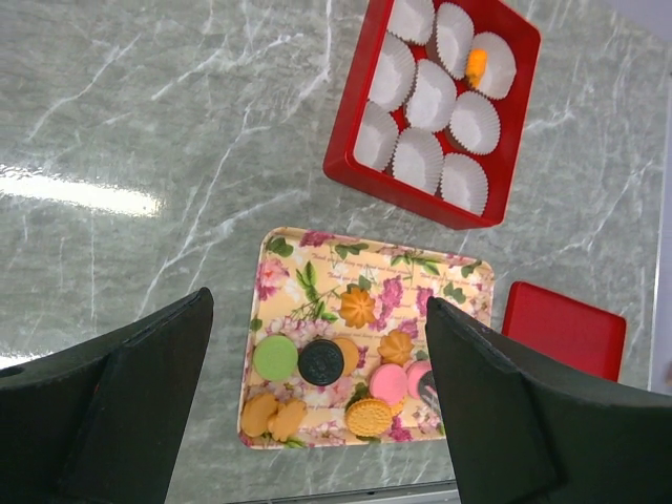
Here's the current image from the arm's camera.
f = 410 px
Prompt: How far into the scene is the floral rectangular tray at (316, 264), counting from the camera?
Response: Close to 42.4 centimeters.

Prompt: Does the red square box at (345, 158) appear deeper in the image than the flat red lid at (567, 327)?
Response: nope

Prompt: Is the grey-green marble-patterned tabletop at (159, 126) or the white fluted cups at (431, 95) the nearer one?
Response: The grey-green marble-patterned tabletop.

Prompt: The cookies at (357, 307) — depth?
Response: 42.9 centimeters or so.

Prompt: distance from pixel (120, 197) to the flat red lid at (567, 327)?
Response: It's about 58.9 centimeters.

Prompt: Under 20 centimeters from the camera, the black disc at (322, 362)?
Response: nope

